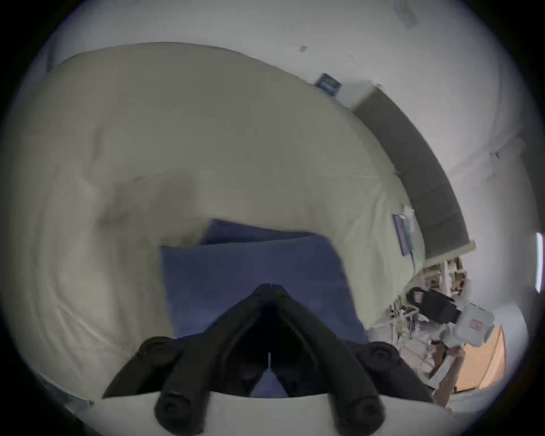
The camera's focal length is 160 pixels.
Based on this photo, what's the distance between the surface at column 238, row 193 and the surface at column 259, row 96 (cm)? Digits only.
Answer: 32.1
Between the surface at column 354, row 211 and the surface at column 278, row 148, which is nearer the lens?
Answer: surface at column 278, row 148
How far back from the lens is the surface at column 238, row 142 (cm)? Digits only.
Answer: 24.5
